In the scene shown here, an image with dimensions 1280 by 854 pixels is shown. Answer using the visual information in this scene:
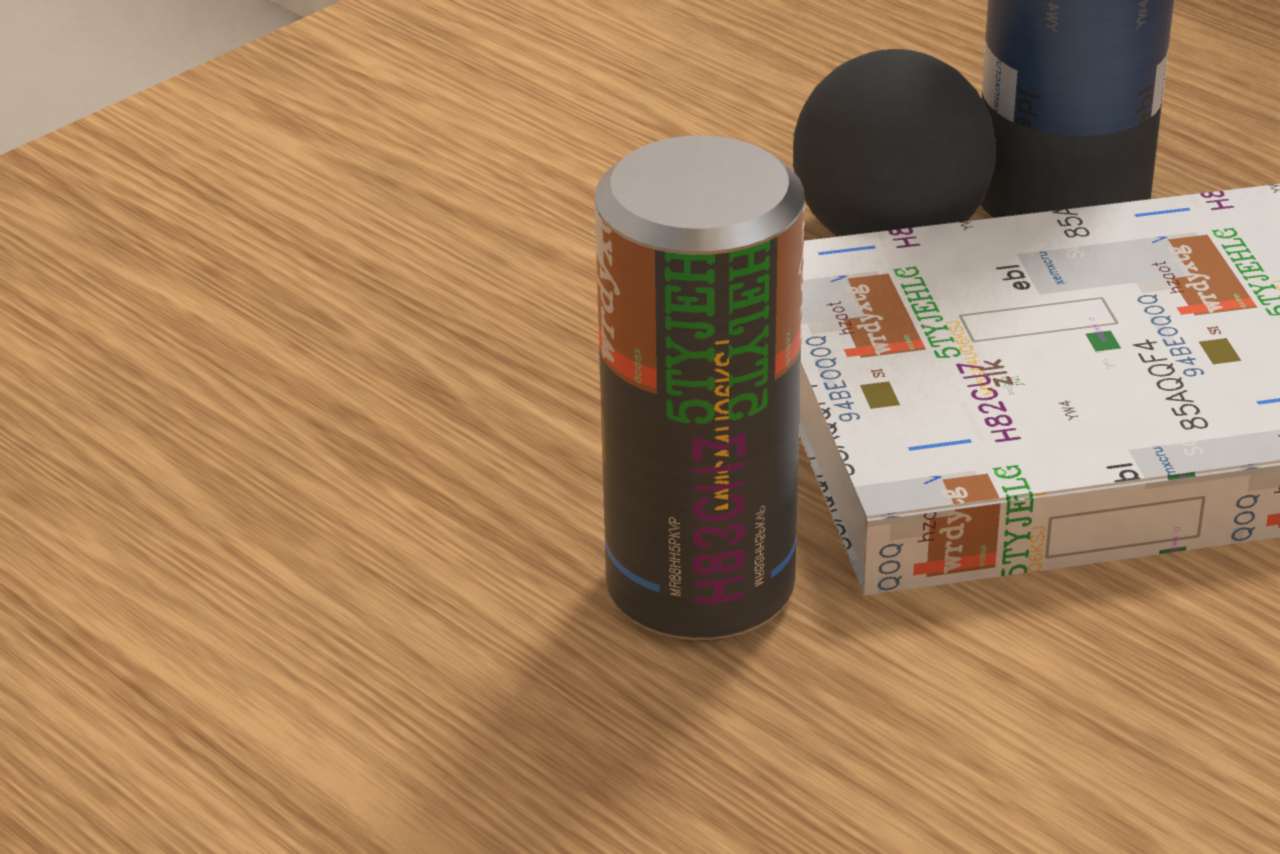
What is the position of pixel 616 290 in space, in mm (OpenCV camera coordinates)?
(-6, -34, 673)

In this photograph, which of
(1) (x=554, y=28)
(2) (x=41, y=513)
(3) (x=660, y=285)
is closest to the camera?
(3) (x=660, y=285)

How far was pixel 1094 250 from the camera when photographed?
2.752ft

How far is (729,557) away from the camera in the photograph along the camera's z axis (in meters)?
0.712

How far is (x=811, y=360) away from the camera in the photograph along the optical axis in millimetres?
793

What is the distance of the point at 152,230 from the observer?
2.981 ft

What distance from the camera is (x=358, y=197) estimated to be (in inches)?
36.37

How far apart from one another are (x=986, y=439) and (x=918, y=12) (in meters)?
0.312

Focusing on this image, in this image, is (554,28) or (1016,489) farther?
(554,28)

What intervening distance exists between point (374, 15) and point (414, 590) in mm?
347

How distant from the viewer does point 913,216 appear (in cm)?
85.4

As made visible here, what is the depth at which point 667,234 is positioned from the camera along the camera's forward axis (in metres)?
0.655

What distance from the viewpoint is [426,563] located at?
76.3 centimetres

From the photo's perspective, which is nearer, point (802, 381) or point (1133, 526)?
point (1133, 526)

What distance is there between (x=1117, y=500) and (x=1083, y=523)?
1.1 cm

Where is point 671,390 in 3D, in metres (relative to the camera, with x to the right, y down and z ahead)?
(0.008, -0.009, 0.680)

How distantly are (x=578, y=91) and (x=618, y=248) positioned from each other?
0.327 m
